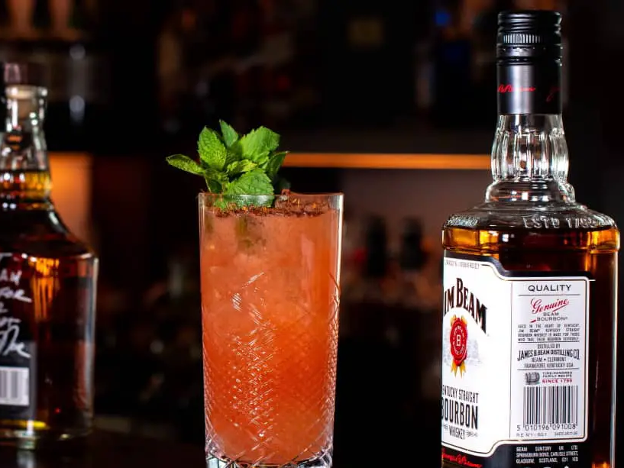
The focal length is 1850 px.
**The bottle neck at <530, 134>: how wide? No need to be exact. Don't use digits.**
Thirty-seven millimetres

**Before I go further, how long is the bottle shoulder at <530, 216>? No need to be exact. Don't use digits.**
Ninety millimetres

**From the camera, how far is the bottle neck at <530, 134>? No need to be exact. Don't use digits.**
One thousand four millimetres

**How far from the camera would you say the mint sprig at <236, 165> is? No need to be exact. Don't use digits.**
One thousand forty-six millimetres

